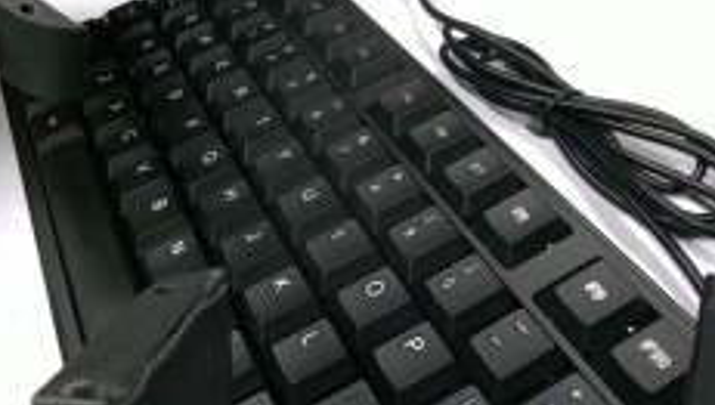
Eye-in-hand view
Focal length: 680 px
Query: Please estimate how far the keyboard seen at <357, 292> lies from the spot at <428, 341>. [cm] Number only.
Result: 2.2
Query: What is the depth value of the keyboard seen at <357, 292>? [cm] Number only.
Result: 15.8
Query: Report the depth value at the spot at <236, 242>. [cm] Number only.
Result: 17.8
Query: Give me the range from the camera to the spot at <663, 273>. [cm] Number only.
Result: 16.7
Query: Tell me the distance from the viewpoint to the spot at <159, 153>. [cm] Number only.
Result: 21.8
Query: Can you tell how far the spot at <561, 162> is from the camera? [cm] Number only.
Result: 20.4
